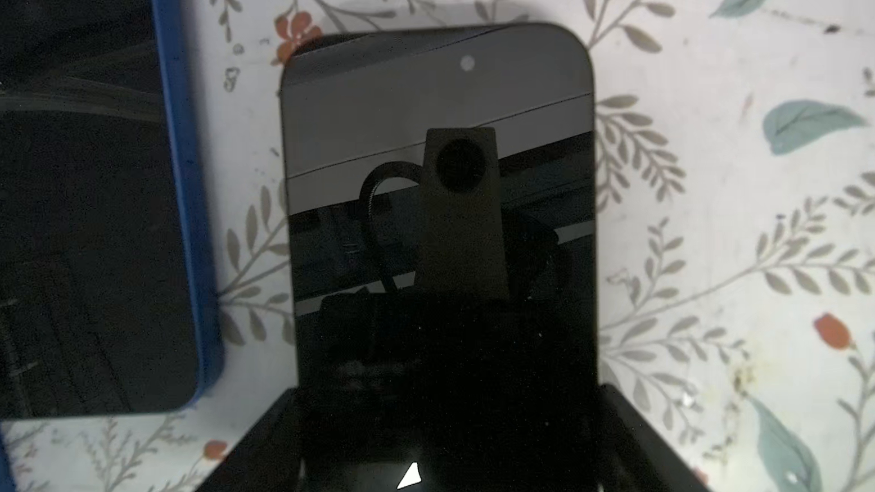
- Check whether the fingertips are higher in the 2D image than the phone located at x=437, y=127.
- No.
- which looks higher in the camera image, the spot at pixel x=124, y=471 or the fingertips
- The fingertips.
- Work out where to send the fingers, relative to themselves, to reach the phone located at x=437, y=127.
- Left by 2 mm, then up by 61 mm, then forward by 22 mm.
